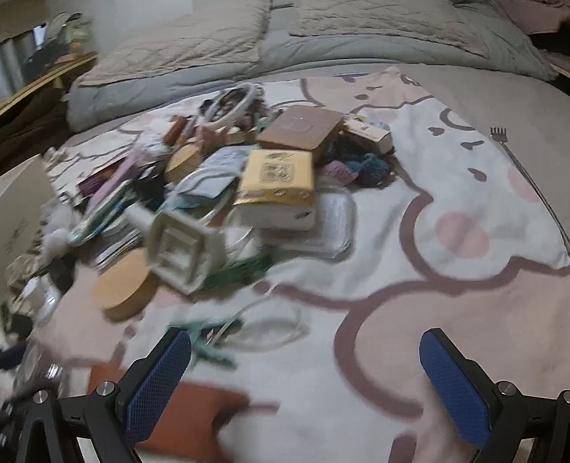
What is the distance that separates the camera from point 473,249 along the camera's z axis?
0.543 ft

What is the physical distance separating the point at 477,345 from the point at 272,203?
155mm

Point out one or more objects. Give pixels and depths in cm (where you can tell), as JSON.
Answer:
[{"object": "thin metal rod", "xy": [568, 240]}, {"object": "orange leather wallet", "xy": [199, 421], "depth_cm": 11.2}]

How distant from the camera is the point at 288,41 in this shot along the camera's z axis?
708 millimetres

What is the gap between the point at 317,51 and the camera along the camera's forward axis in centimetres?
70.2

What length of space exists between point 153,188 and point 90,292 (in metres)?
0.117

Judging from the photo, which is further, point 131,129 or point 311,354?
point 131,129

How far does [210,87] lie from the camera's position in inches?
29.18

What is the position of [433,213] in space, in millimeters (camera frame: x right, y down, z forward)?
(119, -16, 196)

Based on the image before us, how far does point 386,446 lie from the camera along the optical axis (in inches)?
3.52

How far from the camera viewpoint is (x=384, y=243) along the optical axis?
189 millimetres

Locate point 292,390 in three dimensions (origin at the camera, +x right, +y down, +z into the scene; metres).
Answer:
(0.002, 0.082, 0.124)

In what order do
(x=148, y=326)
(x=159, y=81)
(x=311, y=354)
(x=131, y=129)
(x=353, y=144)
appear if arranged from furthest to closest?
1. (x=159, y=81)
2. (x=131, y=129)
3. (x=353, y=144)
4. (x=148, y=326)
5. (x=311, y=354)

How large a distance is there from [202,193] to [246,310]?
11.0cm

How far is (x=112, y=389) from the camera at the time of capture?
0.062 metres

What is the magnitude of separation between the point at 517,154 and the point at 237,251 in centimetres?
37.8

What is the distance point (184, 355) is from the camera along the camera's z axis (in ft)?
0.330

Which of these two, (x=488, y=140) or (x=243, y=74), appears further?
(x=243, y=74)
